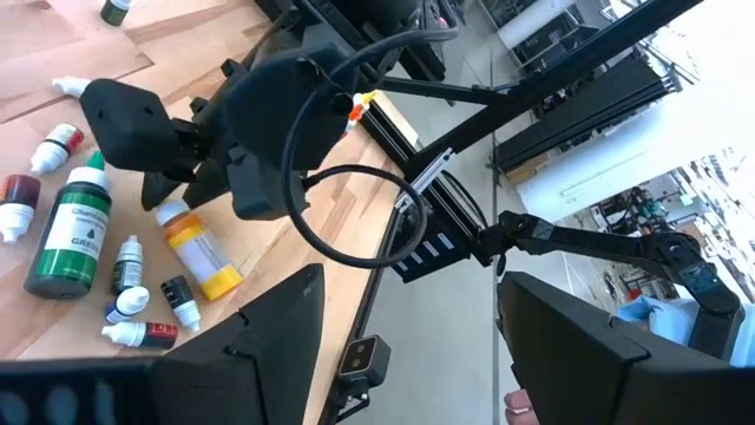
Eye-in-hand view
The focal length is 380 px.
[INFO] side offset from the gripper to the green bottle at (x=64, y=266) (millimeters): left 218
[INFO] L/R of the cap at (x=171, y=208) w.r.t. gripper: left
[INFO] the orange-and-yellow bottle at (x=190, y=237) lateral side relative to the gripper: left
[INFO] forward distance from the jaw tips along the approach axis to the green bottle at (x=64, y=266) (millimeters): 124
